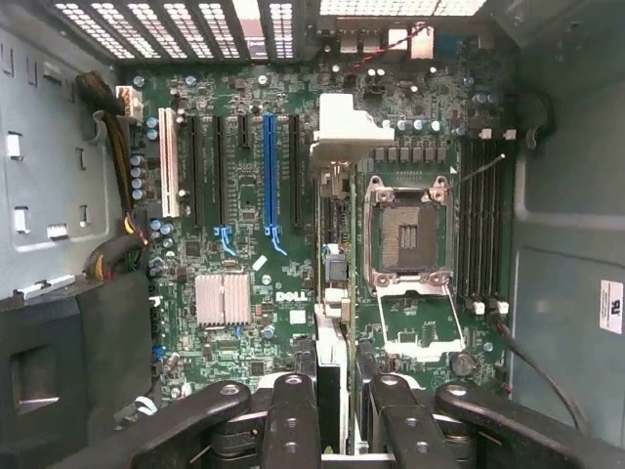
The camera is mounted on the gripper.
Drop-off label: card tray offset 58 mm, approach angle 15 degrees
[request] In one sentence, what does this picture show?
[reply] It shows a robot gripper working over a green motherboard inside an open computer case.
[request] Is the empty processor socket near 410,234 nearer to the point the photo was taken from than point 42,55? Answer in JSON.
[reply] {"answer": false}
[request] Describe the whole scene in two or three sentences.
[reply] The inside of an open computer case is seen from above, with a green motherboard covered in slots, chips and connectors. Black gripper fingers reach in from the bottom edge, with a circuit card standing on edge between them. Grey metal case panels line the sides, and a black plastic part sits at the lower left.
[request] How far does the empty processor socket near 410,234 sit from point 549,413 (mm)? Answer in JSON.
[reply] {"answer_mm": 169}
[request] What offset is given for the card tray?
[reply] 58 mm
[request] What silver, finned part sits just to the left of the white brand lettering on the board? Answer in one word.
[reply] Heatsink
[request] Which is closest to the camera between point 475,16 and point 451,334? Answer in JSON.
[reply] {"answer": "point 475,16"}
